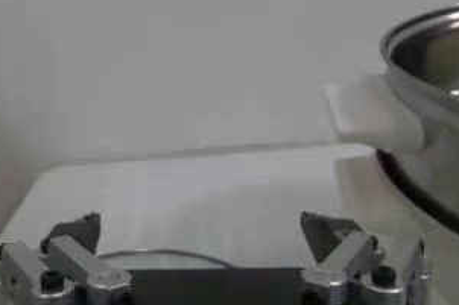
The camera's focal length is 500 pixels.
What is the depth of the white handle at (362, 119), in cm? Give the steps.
Real span ~ 4.1 cm
Opposite edges: (335, 126), (407, 109)
Span in pixels = sqrt((407 - 335)**2 + (126 - 109)**2) = 74 px
Distance from the camera = focal length * real span / span in pixels = 500 * 4.1 / 74 = 27.7 cm
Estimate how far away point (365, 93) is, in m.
0.317
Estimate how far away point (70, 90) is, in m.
0.693
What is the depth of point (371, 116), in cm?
29.0
